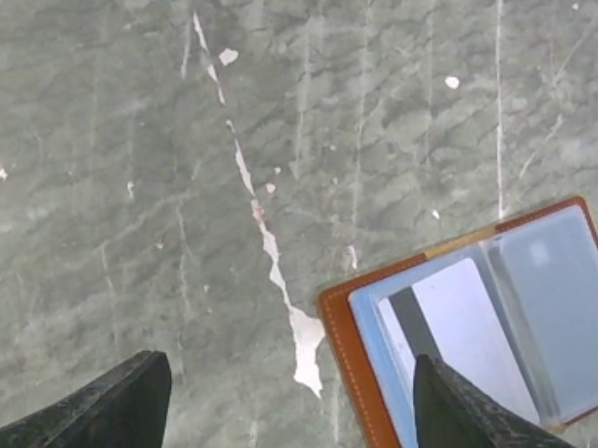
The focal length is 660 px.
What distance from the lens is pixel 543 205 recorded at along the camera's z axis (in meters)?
0.335

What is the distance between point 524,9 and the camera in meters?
0.356

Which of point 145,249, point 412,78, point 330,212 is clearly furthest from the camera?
point 412,78

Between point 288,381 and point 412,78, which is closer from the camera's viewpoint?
point 288,381

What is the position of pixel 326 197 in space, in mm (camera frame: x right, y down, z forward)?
(12, -11, 297)

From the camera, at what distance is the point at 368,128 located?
31.1 centimetres

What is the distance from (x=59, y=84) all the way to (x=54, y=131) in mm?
19

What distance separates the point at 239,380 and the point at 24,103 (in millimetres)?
138

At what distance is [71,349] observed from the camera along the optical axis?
24.9cm

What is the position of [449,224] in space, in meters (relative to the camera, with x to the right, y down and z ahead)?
(0.072, 0.000, 0.314)

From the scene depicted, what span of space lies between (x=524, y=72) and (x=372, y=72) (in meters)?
0.089

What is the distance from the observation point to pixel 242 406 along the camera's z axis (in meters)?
0.265

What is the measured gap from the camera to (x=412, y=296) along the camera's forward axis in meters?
0.287

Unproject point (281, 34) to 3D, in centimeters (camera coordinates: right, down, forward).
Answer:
(-0.8, -8.5, 30.6)

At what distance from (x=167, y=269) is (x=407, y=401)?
0.382ft

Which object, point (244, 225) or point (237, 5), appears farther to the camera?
point (237, 5)

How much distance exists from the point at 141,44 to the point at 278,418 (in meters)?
0.166

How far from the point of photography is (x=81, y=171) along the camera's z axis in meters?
0.265

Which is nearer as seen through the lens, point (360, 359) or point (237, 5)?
point (360, 359)

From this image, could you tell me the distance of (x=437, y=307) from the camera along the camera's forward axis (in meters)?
0.290

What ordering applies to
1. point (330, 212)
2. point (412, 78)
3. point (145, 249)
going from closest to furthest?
point (145, 249)
point (330, 212)
point (412, 78)

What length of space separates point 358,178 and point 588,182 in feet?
0.439

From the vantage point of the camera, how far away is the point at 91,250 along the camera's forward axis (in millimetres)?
259
